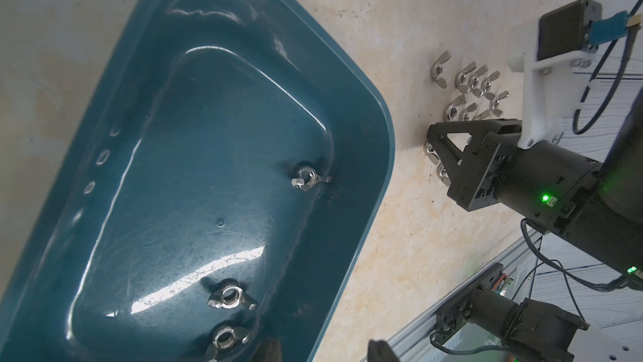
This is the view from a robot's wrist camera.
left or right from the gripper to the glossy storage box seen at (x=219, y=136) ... left
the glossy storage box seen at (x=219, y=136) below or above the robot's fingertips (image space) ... above
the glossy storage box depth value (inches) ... 7.0
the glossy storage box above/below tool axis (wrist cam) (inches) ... 1.7 up
